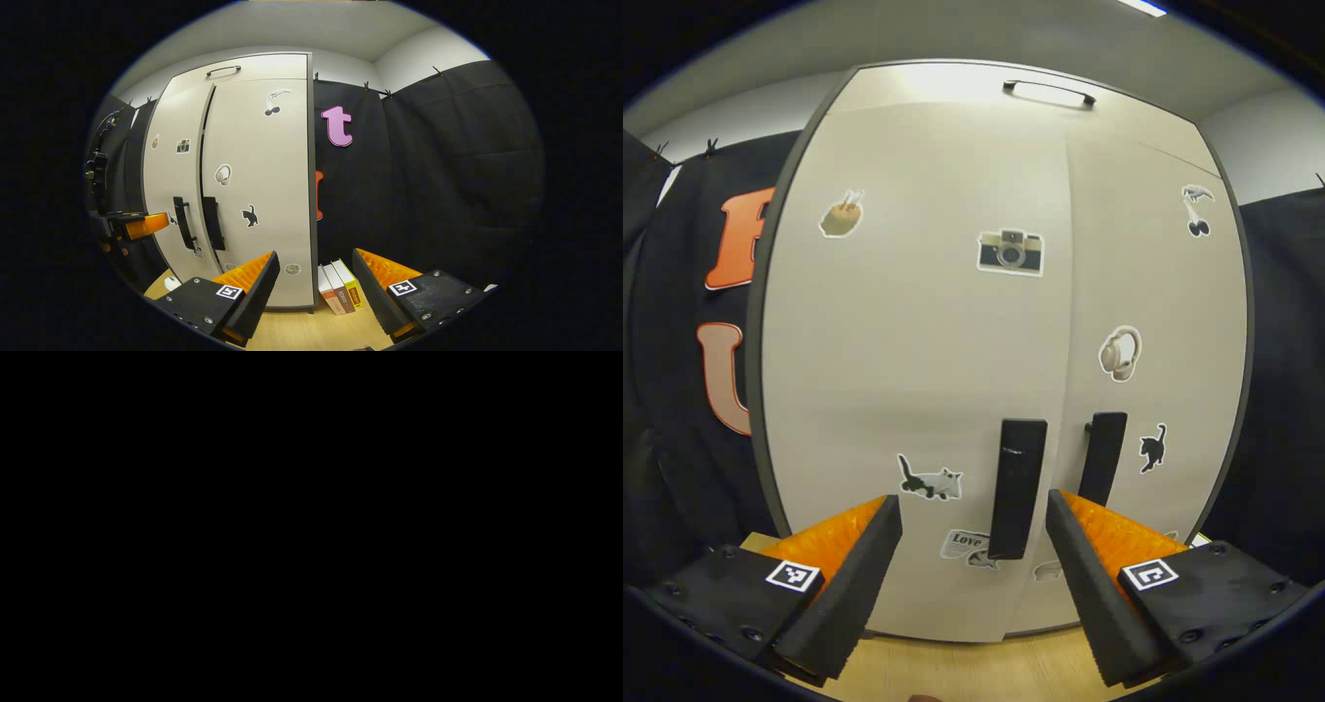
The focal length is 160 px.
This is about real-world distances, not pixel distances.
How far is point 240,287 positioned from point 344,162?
0.847m

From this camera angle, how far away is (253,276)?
97 mm

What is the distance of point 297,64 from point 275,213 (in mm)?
480

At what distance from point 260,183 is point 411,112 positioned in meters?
0.995

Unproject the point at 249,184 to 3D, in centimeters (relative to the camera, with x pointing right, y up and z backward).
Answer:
(-13.6, -1.1, -31.4)

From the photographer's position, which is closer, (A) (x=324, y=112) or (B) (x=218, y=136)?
(B) (x=218, y=136)

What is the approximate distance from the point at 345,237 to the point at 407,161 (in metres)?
0.645

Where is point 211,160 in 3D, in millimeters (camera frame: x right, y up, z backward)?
(-223, 48, -289)

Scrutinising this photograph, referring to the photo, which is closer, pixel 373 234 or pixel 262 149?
pixel 262 149

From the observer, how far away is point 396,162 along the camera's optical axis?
0.906 metres

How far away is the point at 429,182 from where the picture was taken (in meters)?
0.675

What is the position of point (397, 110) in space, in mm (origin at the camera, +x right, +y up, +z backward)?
(603, 544, -877)

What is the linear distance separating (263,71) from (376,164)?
2.703ft

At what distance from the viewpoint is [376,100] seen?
93.1cm

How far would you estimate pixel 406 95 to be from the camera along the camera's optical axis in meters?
0.767

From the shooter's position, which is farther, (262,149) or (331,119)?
(331,119)

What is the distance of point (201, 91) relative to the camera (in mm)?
270

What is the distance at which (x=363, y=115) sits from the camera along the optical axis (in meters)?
0.908

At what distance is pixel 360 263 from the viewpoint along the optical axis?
11.6cm

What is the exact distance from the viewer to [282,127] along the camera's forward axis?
1.086 ft

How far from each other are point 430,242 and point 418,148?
61.9cm
